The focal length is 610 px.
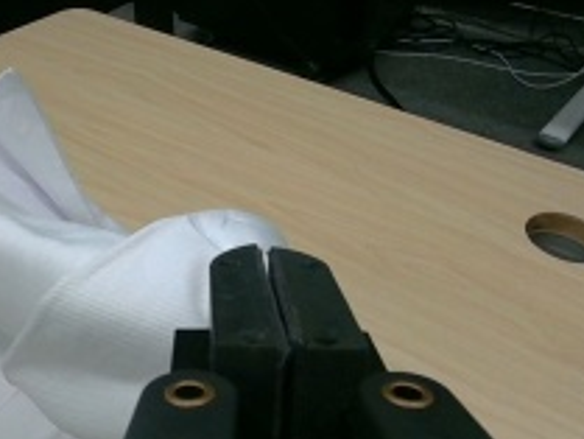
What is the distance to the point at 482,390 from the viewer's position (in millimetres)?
311

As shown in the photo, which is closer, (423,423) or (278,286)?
(423,423)

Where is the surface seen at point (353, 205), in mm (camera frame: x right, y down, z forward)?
(40, -9, 421)

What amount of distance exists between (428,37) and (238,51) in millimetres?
706

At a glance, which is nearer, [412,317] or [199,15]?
[412,317]

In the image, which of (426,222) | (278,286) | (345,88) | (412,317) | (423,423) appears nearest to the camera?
(423,423)

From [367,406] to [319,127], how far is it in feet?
1.434

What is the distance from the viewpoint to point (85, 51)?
579mm

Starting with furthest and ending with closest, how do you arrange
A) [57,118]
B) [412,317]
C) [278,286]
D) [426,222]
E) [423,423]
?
[57,118] → [426,222] → [412,317] → [278,286] → [423,423]

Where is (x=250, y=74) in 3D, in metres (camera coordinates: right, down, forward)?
(-0.040, -0.132, 0.562)

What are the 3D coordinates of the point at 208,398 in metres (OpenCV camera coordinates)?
(-0.010, 0.021, 0.068)

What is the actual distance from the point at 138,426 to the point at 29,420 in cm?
24.1

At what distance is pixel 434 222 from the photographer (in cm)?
41.3

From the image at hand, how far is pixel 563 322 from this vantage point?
0.351 meters

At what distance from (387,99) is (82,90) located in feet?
4.801

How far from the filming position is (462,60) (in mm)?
2124

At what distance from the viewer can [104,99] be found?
508 millimetres

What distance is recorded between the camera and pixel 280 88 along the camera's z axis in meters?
0.546

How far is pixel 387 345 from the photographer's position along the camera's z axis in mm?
327

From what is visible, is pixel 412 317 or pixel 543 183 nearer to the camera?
pixel 412 317

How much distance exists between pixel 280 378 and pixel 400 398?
0.015 metres

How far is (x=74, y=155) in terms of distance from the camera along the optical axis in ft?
1.446

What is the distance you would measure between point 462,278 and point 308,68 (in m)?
1.627
